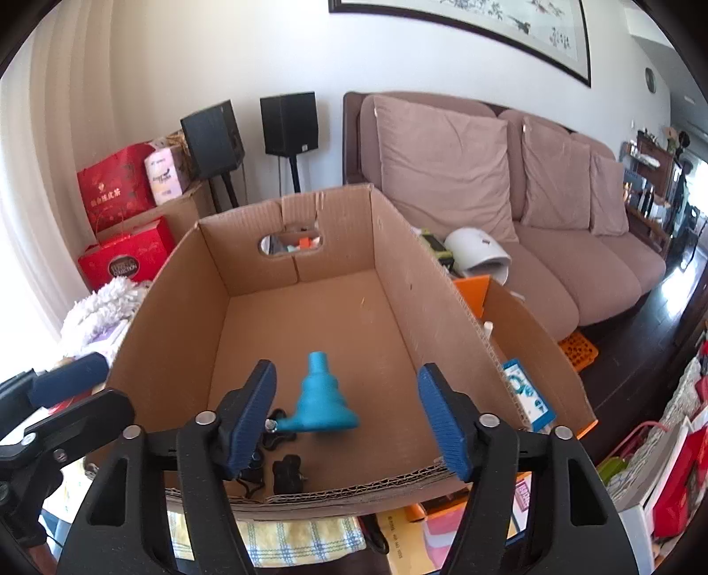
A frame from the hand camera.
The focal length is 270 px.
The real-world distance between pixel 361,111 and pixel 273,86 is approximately 34.6 centimetres.
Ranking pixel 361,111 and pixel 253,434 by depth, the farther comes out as pixel 361,111.
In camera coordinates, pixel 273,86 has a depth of 76.1 centimetres.
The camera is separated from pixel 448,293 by 16.9 centimetres.
